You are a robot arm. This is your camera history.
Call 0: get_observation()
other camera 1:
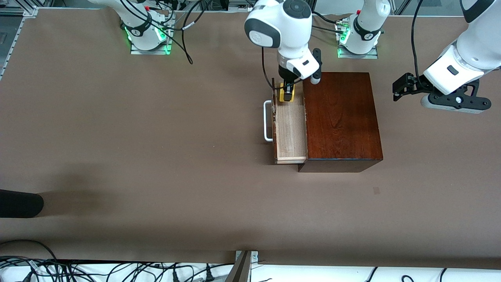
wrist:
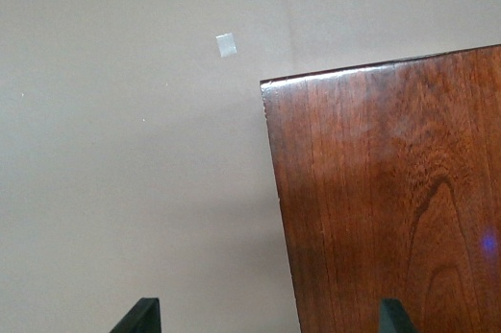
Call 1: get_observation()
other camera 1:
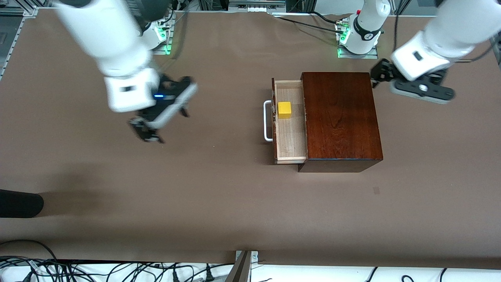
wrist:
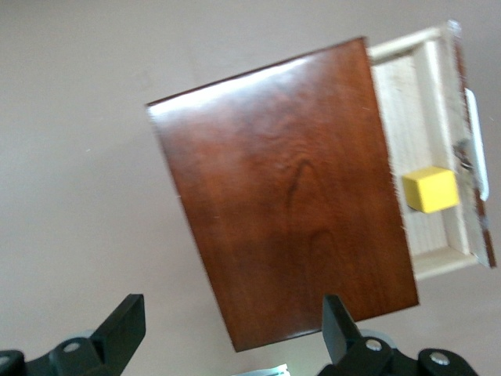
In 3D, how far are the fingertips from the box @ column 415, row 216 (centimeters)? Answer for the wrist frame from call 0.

23.3 cm.

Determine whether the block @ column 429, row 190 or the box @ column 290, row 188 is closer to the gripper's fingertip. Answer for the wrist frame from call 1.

The box.

